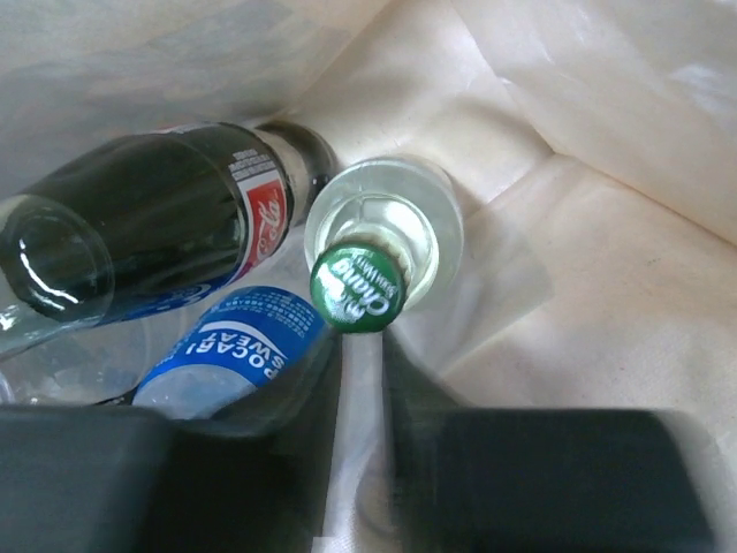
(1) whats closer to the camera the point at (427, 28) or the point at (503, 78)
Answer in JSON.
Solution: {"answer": "point at (503, 78)"}
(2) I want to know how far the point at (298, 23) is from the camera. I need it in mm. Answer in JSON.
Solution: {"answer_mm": 173}
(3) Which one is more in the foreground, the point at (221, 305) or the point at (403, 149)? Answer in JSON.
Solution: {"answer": "point at (221, 305)"}
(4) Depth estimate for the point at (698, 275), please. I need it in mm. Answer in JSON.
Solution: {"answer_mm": 98}
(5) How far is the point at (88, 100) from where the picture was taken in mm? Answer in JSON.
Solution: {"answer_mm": 151}
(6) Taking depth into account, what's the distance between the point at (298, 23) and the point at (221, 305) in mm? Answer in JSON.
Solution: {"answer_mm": 116}
